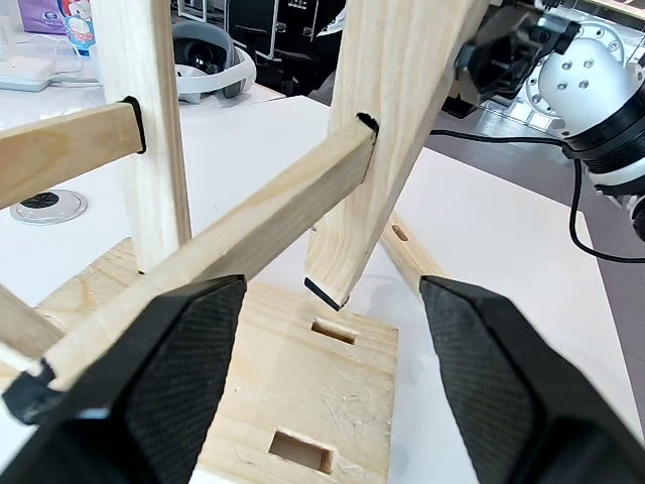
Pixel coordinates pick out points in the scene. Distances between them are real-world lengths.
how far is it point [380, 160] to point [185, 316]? approximately 4.4 inches
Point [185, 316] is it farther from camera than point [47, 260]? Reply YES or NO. NO
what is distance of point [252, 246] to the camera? approximately 4.4 inches
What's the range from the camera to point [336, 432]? approximately 7.2 inches
